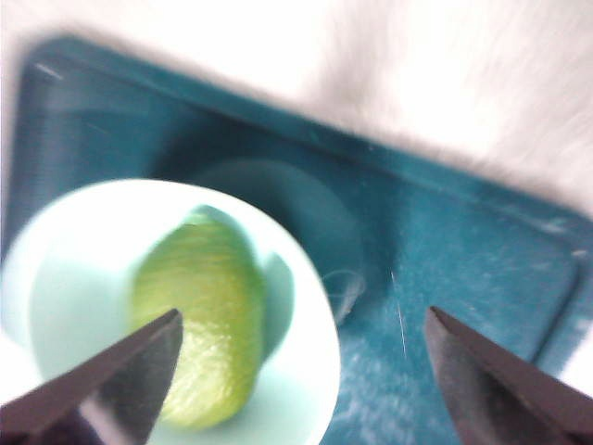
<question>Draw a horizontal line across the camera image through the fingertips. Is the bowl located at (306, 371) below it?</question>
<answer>yes</answer>
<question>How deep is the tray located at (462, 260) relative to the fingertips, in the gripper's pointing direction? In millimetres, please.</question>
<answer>48</answer>
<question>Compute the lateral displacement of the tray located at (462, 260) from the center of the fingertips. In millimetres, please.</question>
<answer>right 63</answer>
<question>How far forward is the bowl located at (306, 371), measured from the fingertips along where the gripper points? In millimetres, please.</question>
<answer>27</answer>
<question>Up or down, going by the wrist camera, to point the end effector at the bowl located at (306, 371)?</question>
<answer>down</answer>
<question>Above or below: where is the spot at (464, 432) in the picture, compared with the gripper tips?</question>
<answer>below</answer>
